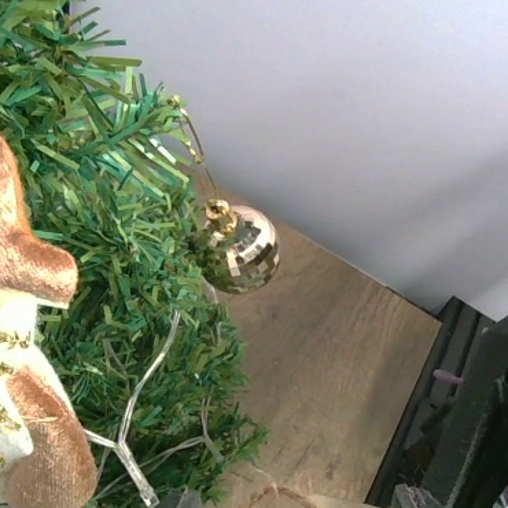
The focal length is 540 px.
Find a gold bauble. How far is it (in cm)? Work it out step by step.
Location: (242, 240)
Edges: (241, 205), (241, 293)
Apparent size = 293 - 205 = 88 px
True size: about 3.9 cm
Distance from the camera = focal length * true size / apparent size = 540 * 3.9 / 88 = 23.9 cm
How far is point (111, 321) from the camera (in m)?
0.198
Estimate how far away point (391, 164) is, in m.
0.726
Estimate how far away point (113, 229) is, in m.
0.163
